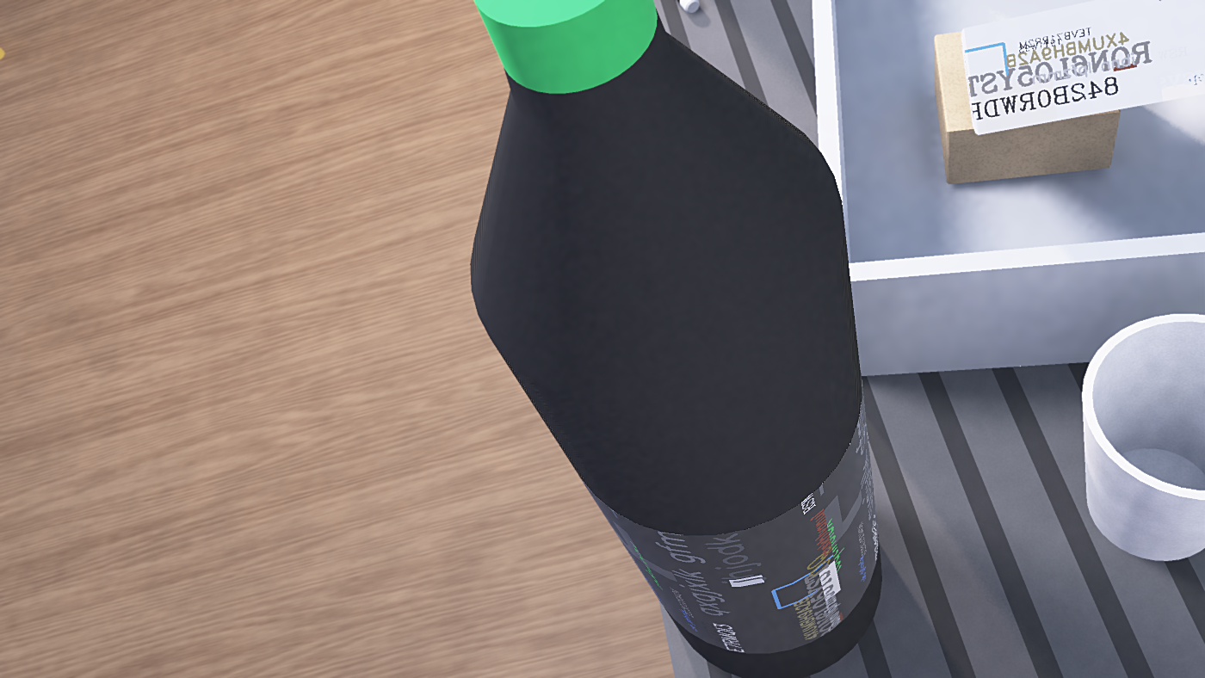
Prompt: How far away from the viewer does the bottle located at (684, 328) sit?
Response: About 22.0cm.

Prompt: Can you tell how far the point at (757, 115) is from the camera?
Response: 22.6cm.

Prompt: Guess how far the point at (889, 91) is from the lens.
Response: Depth: 55.4cm.

Prompt: Estimate depth: the point at (1096, 543).
Response: 41.7cm or so.

Prompt: What distance is the point at (826, 123) from the camera at?
Response: The depth is 46.0cm.

